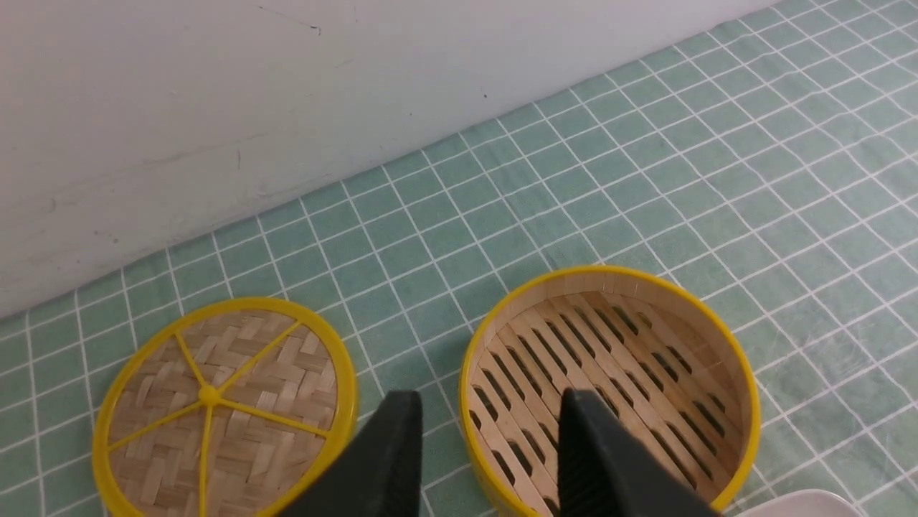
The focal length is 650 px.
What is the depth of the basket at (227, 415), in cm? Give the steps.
Real span ≈ 22.4 cm
Edge pixels: (101, 408), (356, 405)
Span in the image = √((356 - 101)² + (408 - 405)²) = 255 px
Distance from the camera = focal length · real span / span in the image = 650 · 22.4 / 255 = 57.1 cm
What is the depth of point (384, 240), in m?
0.67
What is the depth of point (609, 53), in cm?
75.8
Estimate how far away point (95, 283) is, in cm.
67.4
